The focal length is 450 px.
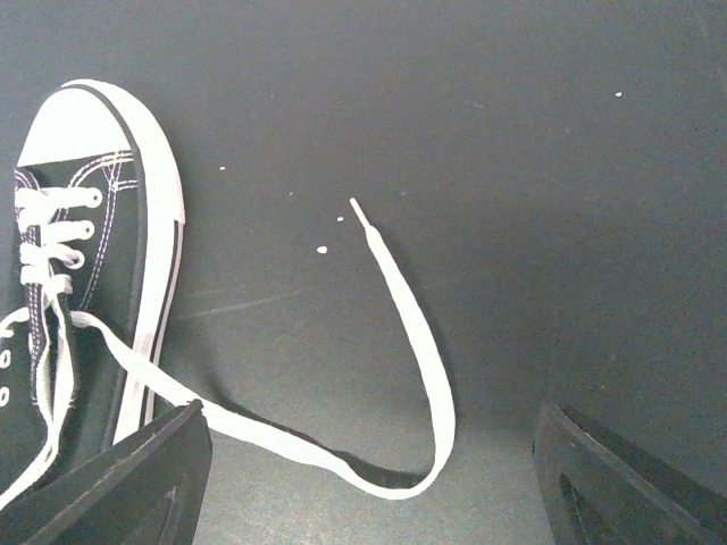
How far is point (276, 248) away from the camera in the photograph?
22.2cm

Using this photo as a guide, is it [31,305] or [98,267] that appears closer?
[31,305]

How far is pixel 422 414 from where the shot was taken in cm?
18.3

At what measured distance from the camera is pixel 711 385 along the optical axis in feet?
0.519

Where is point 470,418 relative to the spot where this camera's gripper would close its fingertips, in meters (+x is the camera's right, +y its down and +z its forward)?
(0.042, 0.025, 0.082)

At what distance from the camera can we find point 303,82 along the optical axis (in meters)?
0.244

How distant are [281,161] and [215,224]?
0.048 m

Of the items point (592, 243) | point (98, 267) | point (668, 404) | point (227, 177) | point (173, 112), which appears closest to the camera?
point (668, 404)

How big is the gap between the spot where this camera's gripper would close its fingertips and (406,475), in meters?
0.098

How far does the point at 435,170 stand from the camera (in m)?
0.209

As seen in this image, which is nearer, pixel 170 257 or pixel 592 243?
pixel 592 243

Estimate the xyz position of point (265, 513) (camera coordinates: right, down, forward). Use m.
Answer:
(-0.040, 0.104, 0.190)

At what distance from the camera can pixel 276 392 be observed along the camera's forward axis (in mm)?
203

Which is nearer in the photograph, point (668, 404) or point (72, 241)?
point (668, 404)

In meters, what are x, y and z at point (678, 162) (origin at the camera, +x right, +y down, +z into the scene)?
(0.131, -0.046, 0.180)

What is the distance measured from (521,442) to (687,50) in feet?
0.596

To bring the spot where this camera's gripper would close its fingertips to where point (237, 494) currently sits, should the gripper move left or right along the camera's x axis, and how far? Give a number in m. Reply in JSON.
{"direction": "left", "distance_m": 0.056}

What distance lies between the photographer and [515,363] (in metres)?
0.178

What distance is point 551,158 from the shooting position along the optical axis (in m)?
0.195

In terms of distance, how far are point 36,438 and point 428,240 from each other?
0.635 ft

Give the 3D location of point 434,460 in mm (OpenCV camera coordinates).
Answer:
(30, 75, 177)

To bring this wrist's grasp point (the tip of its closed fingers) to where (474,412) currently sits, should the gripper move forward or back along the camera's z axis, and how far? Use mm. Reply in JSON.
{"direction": "forward", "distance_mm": 82}

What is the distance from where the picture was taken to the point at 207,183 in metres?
0.245

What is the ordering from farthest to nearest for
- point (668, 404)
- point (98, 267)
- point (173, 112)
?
point (173, 112) > point (98, 267) > point (668, 404)

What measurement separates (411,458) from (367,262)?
86 mm

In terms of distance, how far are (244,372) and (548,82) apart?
19.6 centimetres

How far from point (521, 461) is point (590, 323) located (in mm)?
60
